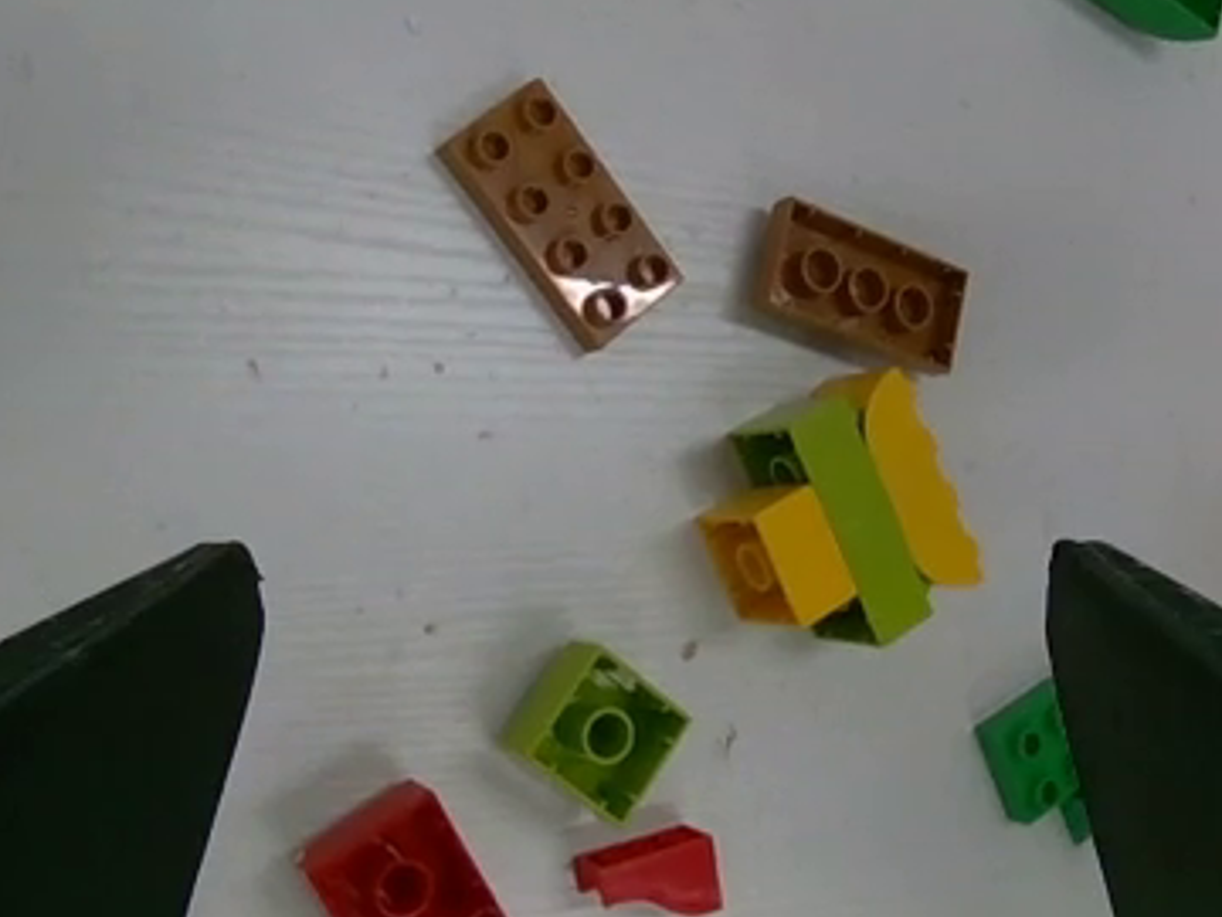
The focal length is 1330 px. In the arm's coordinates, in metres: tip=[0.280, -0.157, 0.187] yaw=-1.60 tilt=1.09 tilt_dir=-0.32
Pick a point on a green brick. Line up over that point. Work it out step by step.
Green brick: pixel (592, 728)
Going straight down, the gripper lands at: (307, 588)
Gap right in the image ≈ 0.067 m
Gap up in the image ≈ -0.034 m
Image right, in the arm's axes = (cos(yaw), sin(yaw)) = (cos(-1.60), sin(-1.60)) = (-0.029, -1.000)
Image up, in the arm's axes = (-sin(yaw), cos(yaw)) = (1.000, -0.029)
Move = gap right * image right + gap up * image up = 0.067 * (-0.029, -1.000) + (-0.034) * (1.000, -0.029) = (-0.036, -0.066) m
Goal = tip + move = (0.280, -0.157) + (-0.036, -0.066) = (0.244, -0.223) m
Length of the move = sqrt((-0.036)^2 + (-0.066)^2) = 0.075 m
Lined up already (within 0.02 m)? 0.075 >= 0.02, so no
